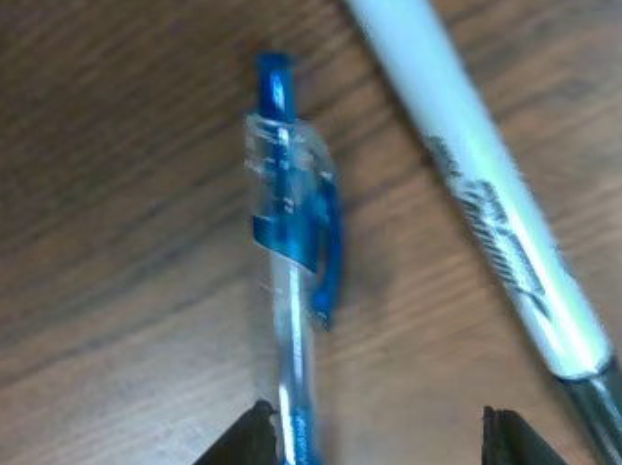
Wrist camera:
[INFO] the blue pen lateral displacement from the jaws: Left 1.7 cm.
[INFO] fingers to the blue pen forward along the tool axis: 2.7 cm.
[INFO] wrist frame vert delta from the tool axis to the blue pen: Up 3.7 cm.
